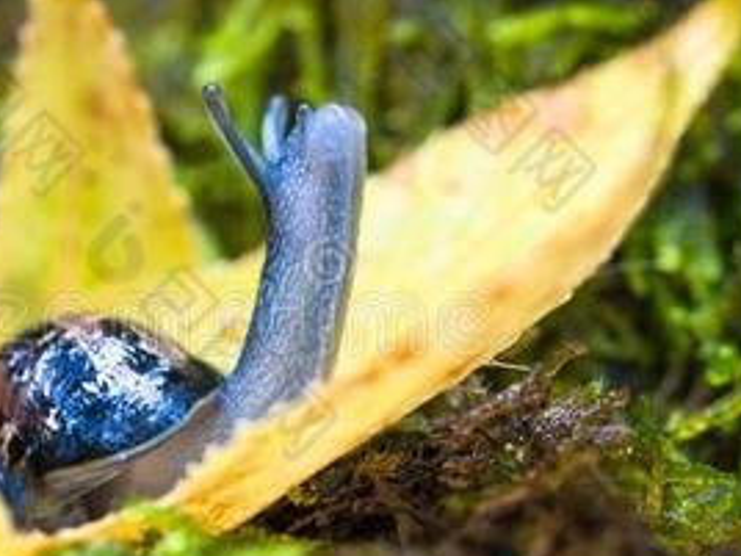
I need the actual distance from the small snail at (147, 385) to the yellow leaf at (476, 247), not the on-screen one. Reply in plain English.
About 2.2 cm, straight-line.
